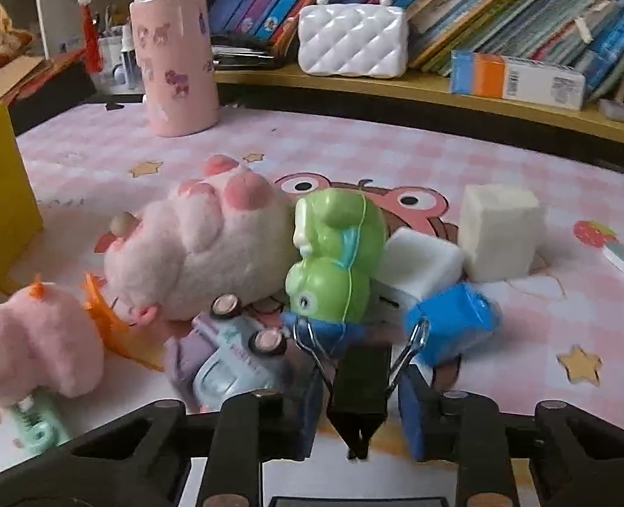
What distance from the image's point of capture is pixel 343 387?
0.396 feet

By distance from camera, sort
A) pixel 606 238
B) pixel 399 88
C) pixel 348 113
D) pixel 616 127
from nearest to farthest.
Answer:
1. pixel 606 238
2. pixel 616 127
3. pixel 399 88
4. pixel 348 113

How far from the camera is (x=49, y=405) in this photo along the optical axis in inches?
7.25

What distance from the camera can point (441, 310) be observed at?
19.9cm

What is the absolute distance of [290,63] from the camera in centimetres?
57.1

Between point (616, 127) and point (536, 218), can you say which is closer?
point (536, 218)

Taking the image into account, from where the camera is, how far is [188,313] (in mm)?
227

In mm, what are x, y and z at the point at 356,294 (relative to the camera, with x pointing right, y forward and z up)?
(20, 203, -19)

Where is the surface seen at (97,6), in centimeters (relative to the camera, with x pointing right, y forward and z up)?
(-51.2, 84.4, 57.1)

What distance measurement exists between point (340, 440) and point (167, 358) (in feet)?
0.275

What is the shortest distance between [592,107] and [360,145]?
0.891ft

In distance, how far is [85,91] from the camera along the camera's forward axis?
72.9 centimetres

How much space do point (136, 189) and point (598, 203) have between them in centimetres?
41.3

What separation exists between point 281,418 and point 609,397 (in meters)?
0.180

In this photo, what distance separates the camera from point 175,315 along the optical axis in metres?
0.225

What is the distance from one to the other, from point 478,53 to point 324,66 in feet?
0.589

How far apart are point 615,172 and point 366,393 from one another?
1.374 ft

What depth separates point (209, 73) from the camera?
47.9 cm

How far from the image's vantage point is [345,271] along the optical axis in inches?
7.97

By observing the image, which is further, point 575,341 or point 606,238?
point 606,238

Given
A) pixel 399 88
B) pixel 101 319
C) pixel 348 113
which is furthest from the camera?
pixel 348 113

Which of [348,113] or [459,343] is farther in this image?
[348,113]

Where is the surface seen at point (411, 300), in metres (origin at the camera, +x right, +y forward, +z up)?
(0.049, 0.219, -0.023)
